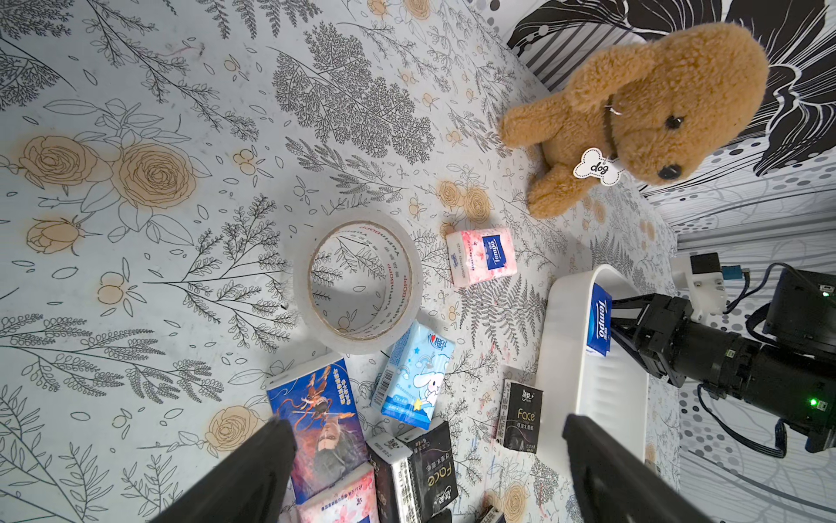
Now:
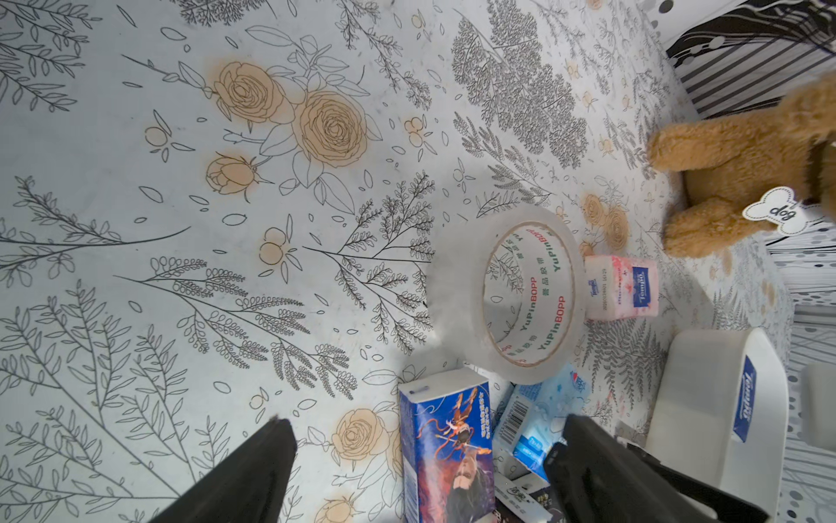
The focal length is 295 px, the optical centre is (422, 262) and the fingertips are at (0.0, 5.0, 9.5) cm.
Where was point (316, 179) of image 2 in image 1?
[146, 222]
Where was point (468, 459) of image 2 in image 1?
[330, 424]
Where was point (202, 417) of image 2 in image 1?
[64, 445]
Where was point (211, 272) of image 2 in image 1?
[49, 322]
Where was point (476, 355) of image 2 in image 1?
[328, 340]
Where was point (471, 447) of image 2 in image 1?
[331, 415]
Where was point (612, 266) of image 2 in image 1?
[462, 239]
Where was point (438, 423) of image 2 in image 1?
[293, 401]
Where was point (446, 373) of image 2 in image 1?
[314, 360]
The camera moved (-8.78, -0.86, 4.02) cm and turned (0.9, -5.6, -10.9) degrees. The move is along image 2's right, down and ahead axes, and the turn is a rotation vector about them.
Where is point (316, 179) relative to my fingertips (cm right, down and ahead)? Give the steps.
In image 1: (146, 222)
Lens distortion: small
With the camera's turn undone = (146, 222) rotated by (-0.9, 5.6, 10.9) degrees = (207, 185)
Parallax in x = 207 - 316 = -109 px
Pixels from centre = 207 - 422 = -215 px
Depth = (focal length * move right - pixels from centre * move ahead) / parallax = (295 * (-8.78) - (-215) * 4.02) / (-109) = (-2590.1 - (-864.3)) / (-109) = -1725.8 / (-109) = 15.8 cm
Right of the camera: about -5.8 cm
Down from the camera: about -4.2 cm
From the fingertips = (right, down, depth) - fingertips = (-5.8, -4.2, 15.8) - (0.0, 5.0, 9.5) = (-5.8, -9.2, 6.3) cm
Between the fingers? no
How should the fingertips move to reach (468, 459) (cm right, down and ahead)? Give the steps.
In image 1: (330, 424)
Lens distortion: small
With the camera's turn undone = (330, 424) rotated by (-0.9, 5.6, 10.9) degrees = (332, 408)
Parallax in x = 332 - 468 = -136 px
Pixels from centre = 332 - 422 = -90 px
Depth = (focal length * move right - pixels from centre * move ahead) / parallax = (295 * (-8.78) - (-90) * 4.02) / (-136) = (-2590.1 - (-361.8)) / (-136) = -2228.3 / (-136) = 16.4 cm
Right of the camera: about 2.5 cm
Down from the camera: about 10.2 cm
From the fingertips = (right, down, depth) - fingertips = (2.5, 10.2, 16.4) - (0.0, 5.0, 9.5) = (2.5, 5.2, 6.9) cm
Between the fingers? no
